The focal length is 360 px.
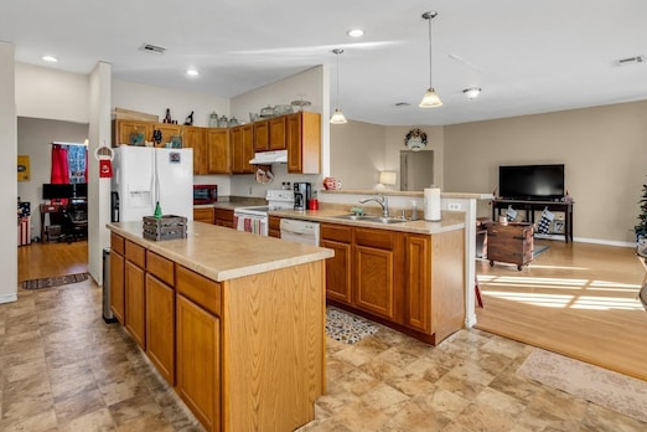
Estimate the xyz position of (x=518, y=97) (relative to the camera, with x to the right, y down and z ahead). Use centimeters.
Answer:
(333, -205, 624)

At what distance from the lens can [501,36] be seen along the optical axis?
3.56 m

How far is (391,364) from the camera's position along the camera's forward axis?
8.30 ft

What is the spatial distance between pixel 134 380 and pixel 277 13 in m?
2.94

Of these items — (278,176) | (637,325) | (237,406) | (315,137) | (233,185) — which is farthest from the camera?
(233,185)

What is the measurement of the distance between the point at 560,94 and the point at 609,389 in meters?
5.36

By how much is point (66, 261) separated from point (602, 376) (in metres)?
6.49

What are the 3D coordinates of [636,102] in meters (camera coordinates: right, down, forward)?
(5.59, -2.05, 6.64)

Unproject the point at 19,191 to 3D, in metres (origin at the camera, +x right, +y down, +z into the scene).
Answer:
(-6.21, -0.50, 6.87)

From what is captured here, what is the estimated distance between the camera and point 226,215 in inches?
206

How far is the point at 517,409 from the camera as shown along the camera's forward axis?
2.07 meters

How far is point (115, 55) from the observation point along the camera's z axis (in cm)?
380

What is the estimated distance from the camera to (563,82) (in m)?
5.31

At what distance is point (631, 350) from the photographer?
279cm

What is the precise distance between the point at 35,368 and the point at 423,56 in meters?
4.55

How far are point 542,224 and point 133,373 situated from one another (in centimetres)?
753

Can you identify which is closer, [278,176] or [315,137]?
[315,137]

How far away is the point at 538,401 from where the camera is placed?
2145mm

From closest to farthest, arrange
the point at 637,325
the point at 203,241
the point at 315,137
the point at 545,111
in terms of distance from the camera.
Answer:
the point at 203,241, the point at 637,325, the point at 315,137, the point at 545,111

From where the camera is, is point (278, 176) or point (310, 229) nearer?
point (310, 229)

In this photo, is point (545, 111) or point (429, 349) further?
point (545, 111)

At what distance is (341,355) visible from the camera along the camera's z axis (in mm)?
2628

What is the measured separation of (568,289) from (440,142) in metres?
5.64
